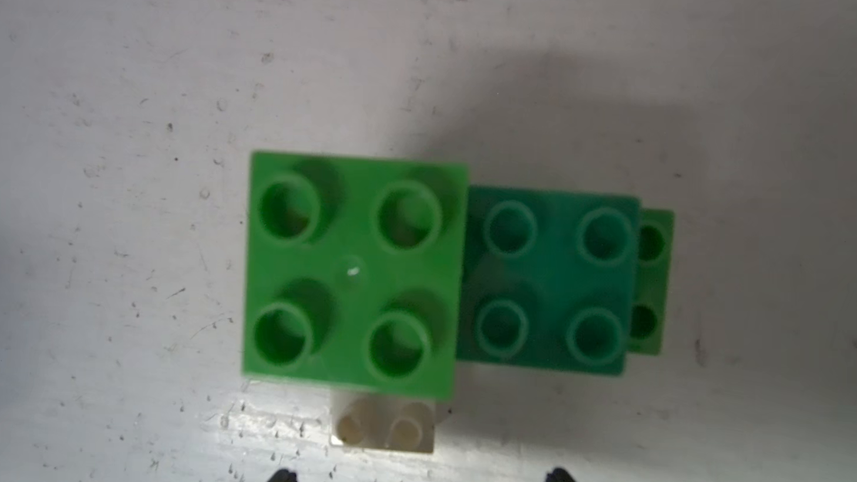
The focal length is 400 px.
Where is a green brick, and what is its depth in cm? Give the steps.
Pixel: (355, 226)
Opposite edges: (246, 267), (459, 282)
Apparent span = sqrt((459 - 246)^2 + (282 - 267)^2) = 214 px
Real span: about 3.1 cm
Depth = focal length * real span / apparent span = 400 * 3.1 / 214 = 5.8 cm
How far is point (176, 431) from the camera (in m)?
0.143
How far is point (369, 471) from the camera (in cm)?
13.8
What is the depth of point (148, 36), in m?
0.135
